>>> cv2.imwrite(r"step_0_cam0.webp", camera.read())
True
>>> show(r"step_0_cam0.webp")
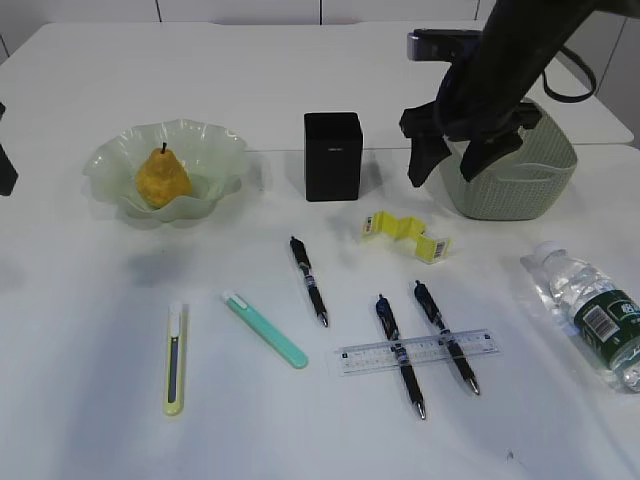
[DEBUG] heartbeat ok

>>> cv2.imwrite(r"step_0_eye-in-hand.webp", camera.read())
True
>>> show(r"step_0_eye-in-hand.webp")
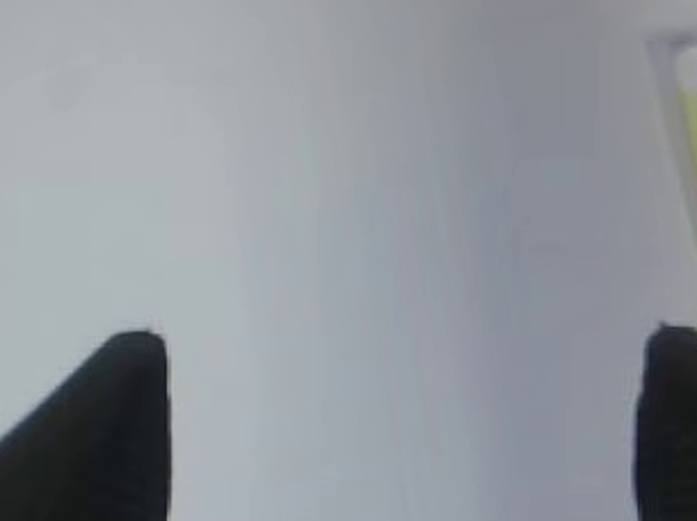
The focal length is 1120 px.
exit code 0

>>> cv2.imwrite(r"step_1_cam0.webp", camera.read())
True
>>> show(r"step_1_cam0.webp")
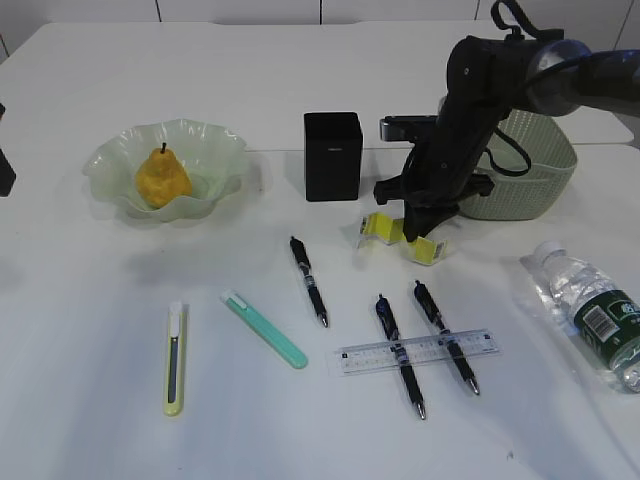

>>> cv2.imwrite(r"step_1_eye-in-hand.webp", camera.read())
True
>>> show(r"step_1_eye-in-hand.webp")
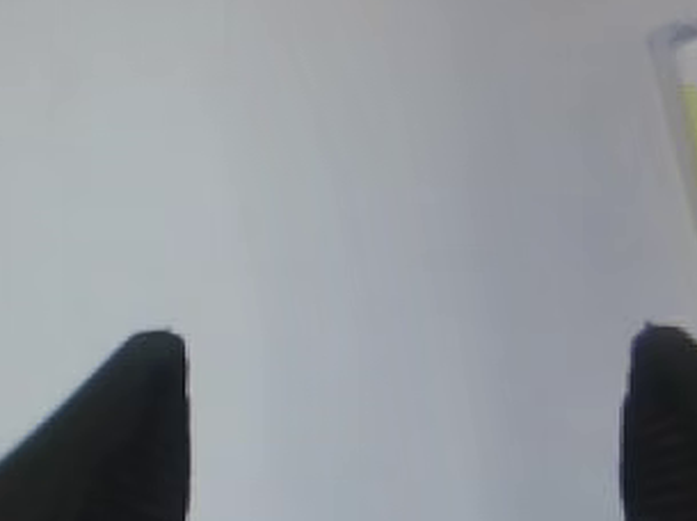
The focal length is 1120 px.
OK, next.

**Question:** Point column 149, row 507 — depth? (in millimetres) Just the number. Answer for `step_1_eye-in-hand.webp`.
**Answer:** 107

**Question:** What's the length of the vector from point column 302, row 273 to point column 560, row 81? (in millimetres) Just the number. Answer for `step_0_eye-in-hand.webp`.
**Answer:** 94

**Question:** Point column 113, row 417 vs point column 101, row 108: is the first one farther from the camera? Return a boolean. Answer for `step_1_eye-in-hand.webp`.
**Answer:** False

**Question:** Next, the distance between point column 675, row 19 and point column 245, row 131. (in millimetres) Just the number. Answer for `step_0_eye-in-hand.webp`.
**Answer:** 130

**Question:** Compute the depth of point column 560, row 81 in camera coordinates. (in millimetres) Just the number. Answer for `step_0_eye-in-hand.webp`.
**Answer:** 323

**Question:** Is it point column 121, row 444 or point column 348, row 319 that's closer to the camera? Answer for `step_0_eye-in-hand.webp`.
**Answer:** point column 121, row 444

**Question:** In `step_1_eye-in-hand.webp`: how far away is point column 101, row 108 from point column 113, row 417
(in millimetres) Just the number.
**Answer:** 227

